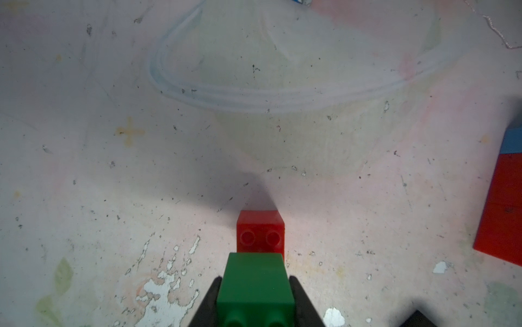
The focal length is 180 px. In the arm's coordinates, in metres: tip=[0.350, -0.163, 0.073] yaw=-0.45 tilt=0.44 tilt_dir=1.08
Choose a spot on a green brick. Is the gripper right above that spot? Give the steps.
Green brick: pixel (255, 280)
Going straight down, the gripper lands at: (255, 279)
Error right in the picture ≈ 0.000 m
Error up in the picture ≈ 0.008 m
Picture right, in the arm's axes = (cos(yaw), sin(yaw)) = (cos(-0.45), sin(-0.45)) = (0.900, -0.435)
Picture up, in the arm's axes = (-sin(yaw), cos(yaw)) = (0.435, 0.900)
Move = error right × picture right + error up × picture up = 0.000 × (0.900, -0.435) + 0.008 × (0.435, 0.900) = (0.003, 0.007) m
Goal = tip + move = (0.350, -0.163) + (0.003, 0.007) = (0.353, -0.156) m
Distance to move = √(0.003² + 0.007²) = 0.008 m
Lined up (within 0.02 m)? 0.008 < 0.02, so yes
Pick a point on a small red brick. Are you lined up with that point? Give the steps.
Small red brick: pixel (260, 232)
Going straight down, the gripper lands at: (255, 279)
Error right in the picture ≈ 0.004 m
Error up in the picture ≈ 0.016 m
Picture right, in the arm's axes = (cos(yaw), sin(yaw)) = (cos(-0.45), sin(-0.45)) = (0.900, -0.435)
Picture up, in the arm's axes = (-sin(yaw), cos(yaw)) = (0.435, 0.900)
Move = error right × picture right + error up × picture up = 0.004 × (0.900, -0.435) + 0.016 × (0.435, 0.900) = (0.011, 0.013) m
Goal = tip + move = (0.350, -0.163) + (0.011, 0.013) = (0.361, -0.150) m
Distance to move = √(0.011² + 0.013²) = 0.017 m
Lined up (within 0.02 m)? 0.017 < 0.02, so yes
